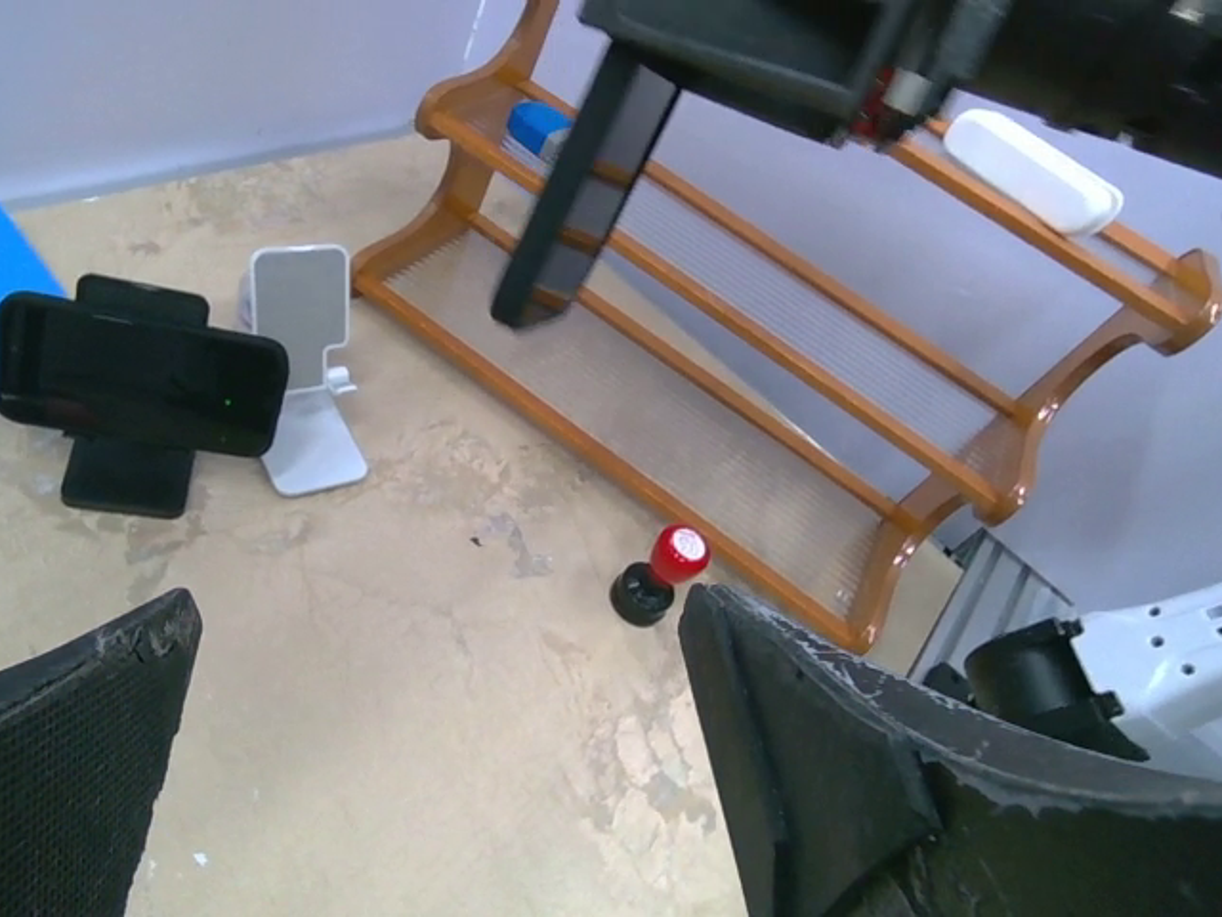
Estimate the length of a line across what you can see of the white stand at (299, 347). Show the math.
True size: about 15.6 cm
Endpoints: (290, 246), (313, 492)
Size in the image = sqrt((313 - 290)^2 + (492 - 246)^2) = 247 px
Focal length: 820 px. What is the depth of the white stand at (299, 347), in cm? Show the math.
Distance = focal length * true size / size in the image = 820 * 15.6 / 247 = 51.8 cm
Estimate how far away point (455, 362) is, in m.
0.651
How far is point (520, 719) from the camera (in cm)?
49.0
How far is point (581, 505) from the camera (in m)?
0.618
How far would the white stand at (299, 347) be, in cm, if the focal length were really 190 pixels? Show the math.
Distance = focal length * true size / size in the image = 190 * 15.6 / 247 = 12.0 cm
